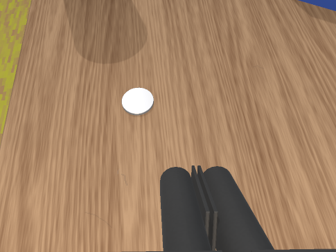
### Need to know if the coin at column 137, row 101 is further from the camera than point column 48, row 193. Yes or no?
Yes.

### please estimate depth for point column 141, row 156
17.0 cm.

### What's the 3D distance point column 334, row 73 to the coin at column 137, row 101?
13.2 cm.

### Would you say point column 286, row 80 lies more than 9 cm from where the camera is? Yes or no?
Yes.

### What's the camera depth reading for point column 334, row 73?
20.1 cm.

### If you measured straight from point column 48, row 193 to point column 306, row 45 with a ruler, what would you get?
19.8 cm.

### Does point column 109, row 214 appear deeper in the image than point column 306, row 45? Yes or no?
No.

